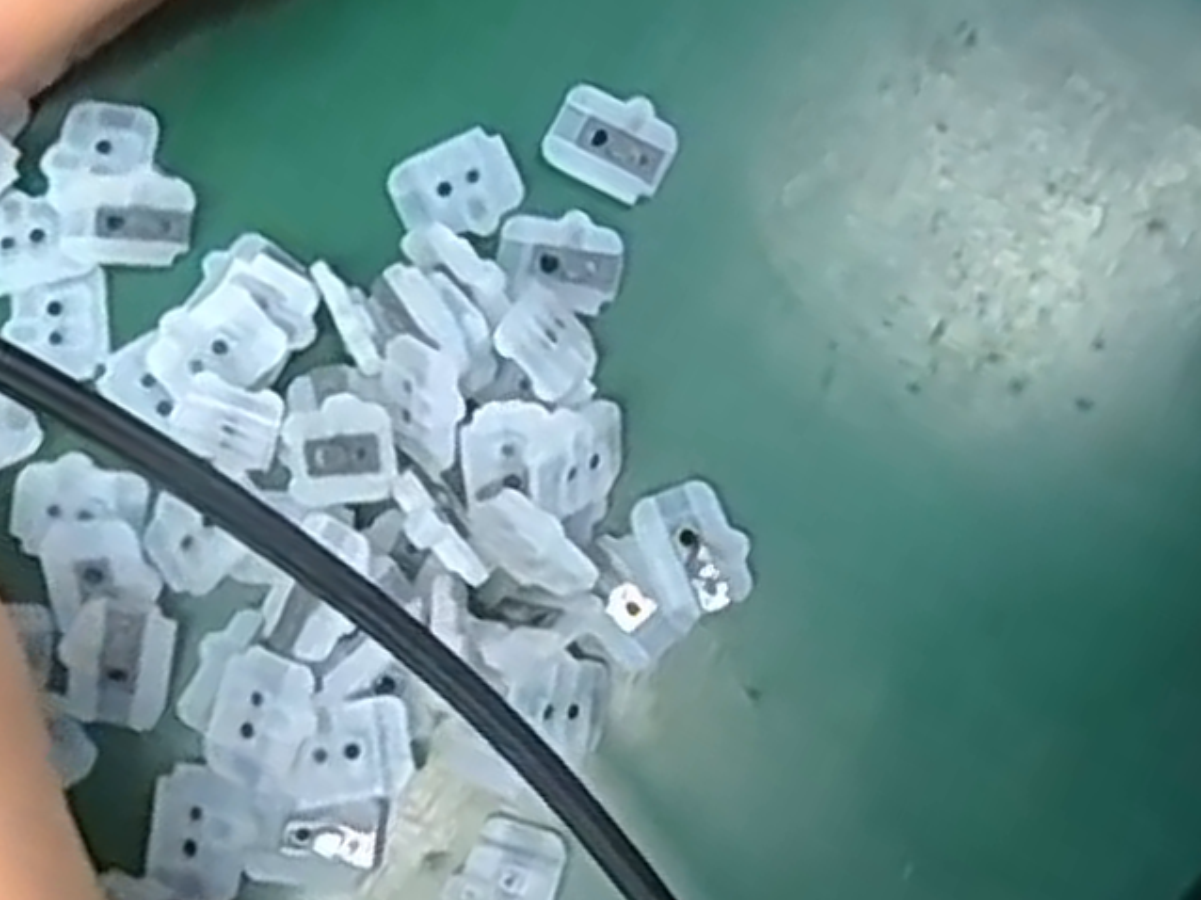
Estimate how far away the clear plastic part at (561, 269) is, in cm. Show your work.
Opposite edges: (496, 259), (625, 259)
Actual span ≈ 2.2 cm
Span in pixels = 625 - 496 = 129 px
Focal length ≈ 1490 px
Distance = focal length * actual span / span in pixels = 1490 * 2.2 / 129 = 25.4 cm
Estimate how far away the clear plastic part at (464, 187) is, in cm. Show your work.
Opposite edges: (399, 219), (516, 164)
Actual span ≈ 2.2 cm
Span in pixels = sqrt((516 - 399)^2 + (219 - 164)^2) = 129 px
Distance = focal length * actual span / span in pixels = 1490 * 2.2 / 129 = 25.4 cm
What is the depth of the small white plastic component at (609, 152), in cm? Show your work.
Opposite edges: (557, 112), (668, 168)
Actual span ≈ 2.2 cm
Span in pixels = sqrt((668 - 557)^2 + (168 - 112)^2) = 124 px
Distance = focal length * actual span / span in pixels = 1490 * 2.2 / 124 = 26.4 cm
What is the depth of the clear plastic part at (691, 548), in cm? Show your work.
Opposite edges: (668, 487), (723, 610)
Actual span ≈ 2.3 cm
Span in pixels = sqrt((723 - 668)^2 + (610 - 487)^2) = 135 px
Distance = focal length * actual span / span in pixels = 1490 * 2.3 / 135 = 25.4 cm
